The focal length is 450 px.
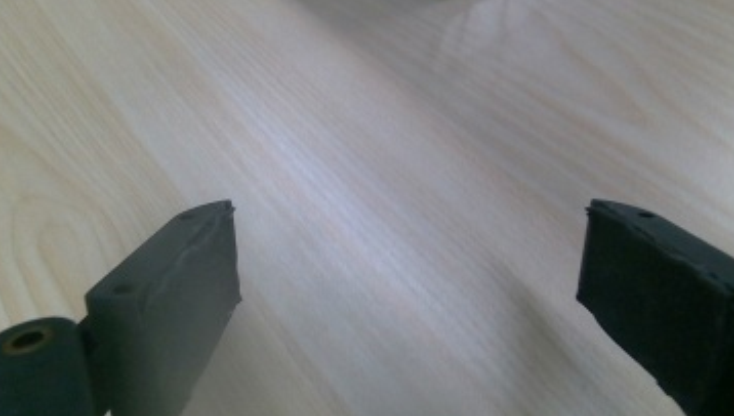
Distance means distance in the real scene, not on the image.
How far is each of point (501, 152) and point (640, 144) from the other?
0.05 metres

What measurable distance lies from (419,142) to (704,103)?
0.10 m

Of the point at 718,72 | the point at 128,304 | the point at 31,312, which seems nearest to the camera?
the point at 128,304

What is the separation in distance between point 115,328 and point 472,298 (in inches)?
3.40

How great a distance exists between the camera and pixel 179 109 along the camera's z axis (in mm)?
152

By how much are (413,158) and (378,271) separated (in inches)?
1.57

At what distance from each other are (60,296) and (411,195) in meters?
0.10

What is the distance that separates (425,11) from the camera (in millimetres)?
178

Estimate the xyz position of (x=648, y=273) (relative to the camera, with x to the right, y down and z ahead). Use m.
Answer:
(0.049, 0.011, 0.077)

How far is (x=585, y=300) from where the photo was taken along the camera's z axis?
0.377 ft

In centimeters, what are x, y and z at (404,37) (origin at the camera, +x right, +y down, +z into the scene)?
(1.5, -6.6, 17.0)

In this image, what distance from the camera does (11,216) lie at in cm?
13.3

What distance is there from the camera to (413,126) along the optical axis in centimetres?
14.9

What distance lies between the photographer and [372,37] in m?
0.17

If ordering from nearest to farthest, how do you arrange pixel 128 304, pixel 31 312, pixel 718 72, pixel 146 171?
pixel 128 304 < pixel 31 312 < pixel 146 171 < pixel 718 72

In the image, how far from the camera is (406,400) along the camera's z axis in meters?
0.11

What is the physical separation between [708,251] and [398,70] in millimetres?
115

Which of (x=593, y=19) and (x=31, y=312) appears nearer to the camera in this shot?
(x=31, y=312)

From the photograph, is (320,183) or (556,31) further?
(556,31)

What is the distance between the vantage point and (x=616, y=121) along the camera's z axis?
15.0 cm

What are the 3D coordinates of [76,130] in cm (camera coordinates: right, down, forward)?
(-9.7, -2.6, 14.8)

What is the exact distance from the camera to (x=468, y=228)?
0.429 feet

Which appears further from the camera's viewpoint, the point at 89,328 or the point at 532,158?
the point at 532,158
